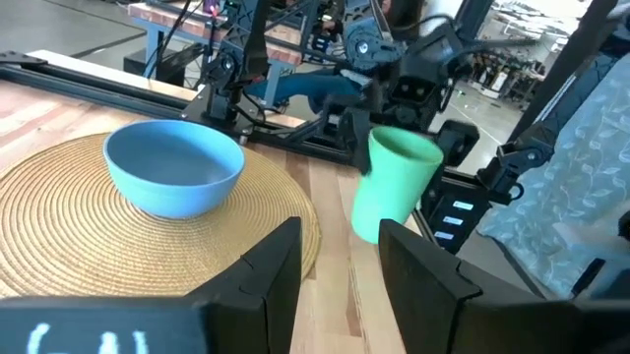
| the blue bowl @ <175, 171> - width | 0.144 m |
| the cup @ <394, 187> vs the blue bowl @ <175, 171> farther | the blue bowl |
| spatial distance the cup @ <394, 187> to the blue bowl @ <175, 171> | 0.282 m |
